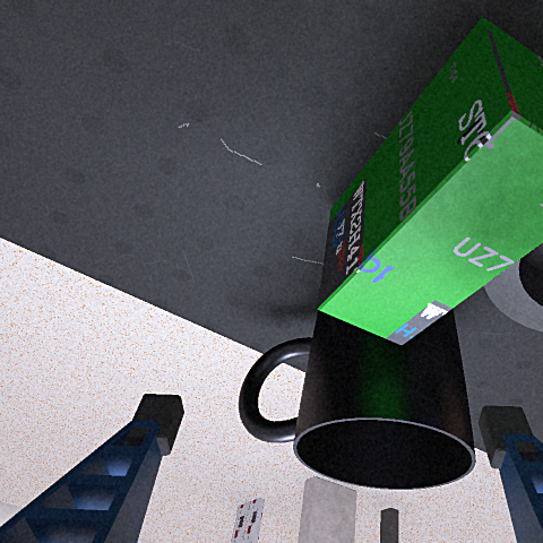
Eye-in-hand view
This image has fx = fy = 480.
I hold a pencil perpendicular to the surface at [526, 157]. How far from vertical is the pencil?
~0°

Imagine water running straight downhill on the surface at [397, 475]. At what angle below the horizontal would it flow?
~89°

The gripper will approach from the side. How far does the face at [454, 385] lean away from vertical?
~2°

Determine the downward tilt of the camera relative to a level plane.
~41°

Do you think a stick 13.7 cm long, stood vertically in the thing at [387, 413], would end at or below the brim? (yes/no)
no

